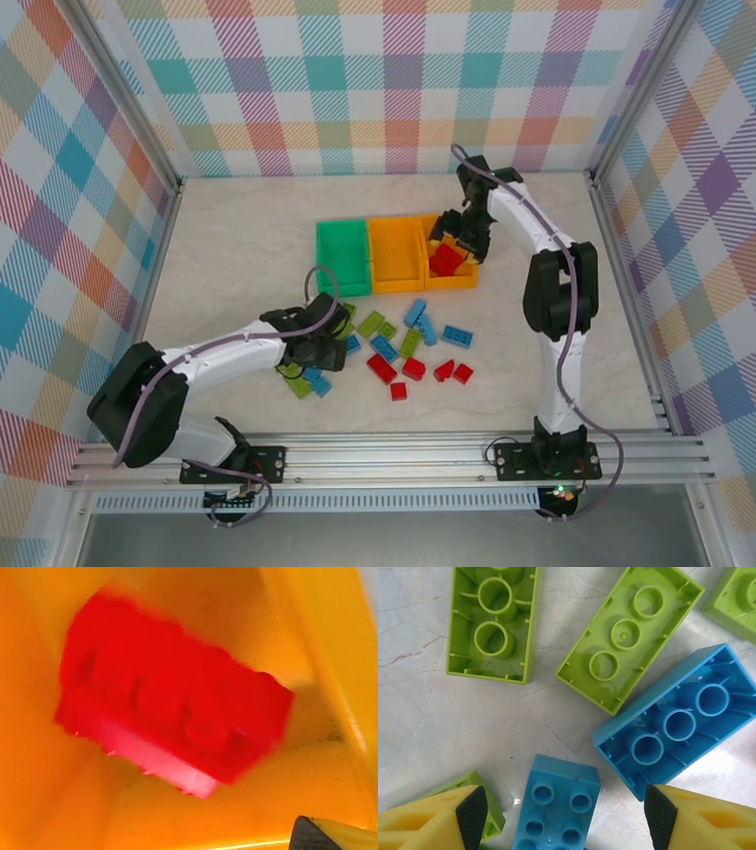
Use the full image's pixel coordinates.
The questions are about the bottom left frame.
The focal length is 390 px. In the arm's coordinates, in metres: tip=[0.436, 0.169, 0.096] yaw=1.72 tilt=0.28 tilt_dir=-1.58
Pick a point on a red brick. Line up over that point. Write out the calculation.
Red brick: at (169, 701)
Going straight down, the gripper lands at: (165, 774)
Offset right in the image ≈ 0.000 m
Offset up in the image ≈ 0.022 m
Image right, in the arm's axes = (cos(yaw), sin(yaw)) = (cos(1.72), sin(1.72)) = (-0.149, 0.989)
Image up, in the arm's axes = (-sin(yaw), cos(yaw)) = (-0.989, -0.149)
Move = offset right * image right + offset up * image up = 0.000 * (-0.149, 0.989) + 0.022 * (-0.989, -0.149) = (-0.022, -0.003) m
New position = tip + move = (0.436, 0.169) + (-0.022, -0.003) = (0.414, 0.166) m
Distance to move = sqrt((-0.022)^2 + (-0.003)^2) = 0.022 m
Already lined up (within 0.02 m)? 0.022 >= 0.02, so no
